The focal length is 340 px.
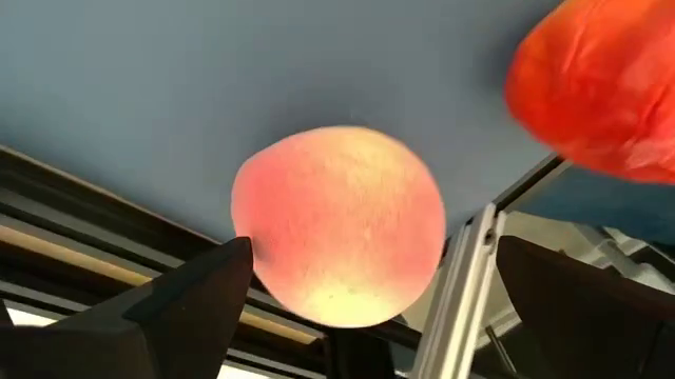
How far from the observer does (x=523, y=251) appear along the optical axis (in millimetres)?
91

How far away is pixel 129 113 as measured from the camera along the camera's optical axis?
12.5 cm

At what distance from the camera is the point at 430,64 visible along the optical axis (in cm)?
13.0

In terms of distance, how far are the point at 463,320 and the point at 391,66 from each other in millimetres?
111

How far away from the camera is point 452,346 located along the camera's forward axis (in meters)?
0.14

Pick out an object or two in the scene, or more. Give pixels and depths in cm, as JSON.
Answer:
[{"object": "pink peach", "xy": [338, 225], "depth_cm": 10.6}]

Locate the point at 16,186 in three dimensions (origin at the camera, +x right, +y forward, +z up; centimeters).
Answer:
(-13.1, 13.7, 0.2)

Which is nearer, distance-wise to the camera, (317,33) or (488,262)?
(317,33)

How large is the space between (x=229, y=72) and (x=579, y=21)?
0.361 ft

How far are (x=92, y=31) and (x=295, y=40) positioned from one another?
65 millimetres

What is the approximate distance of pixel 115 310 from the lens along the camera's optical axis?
6.2 cm

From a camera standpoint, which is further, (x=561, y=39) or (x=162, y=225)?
(x=162, y=225)

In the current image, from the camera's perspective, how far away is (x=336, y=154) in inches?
4.16

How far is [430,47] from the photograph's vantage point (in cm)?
12.6

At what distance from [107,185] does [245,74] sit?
7.8cm

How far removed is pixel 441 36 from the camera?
12.4 centimetres

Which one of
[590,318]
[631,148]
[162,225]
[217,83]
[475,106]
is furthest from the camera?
[162,225]

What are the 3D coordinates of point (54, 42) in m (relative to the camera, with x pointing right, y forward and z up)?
(-0.092, 0.108, 0.048)
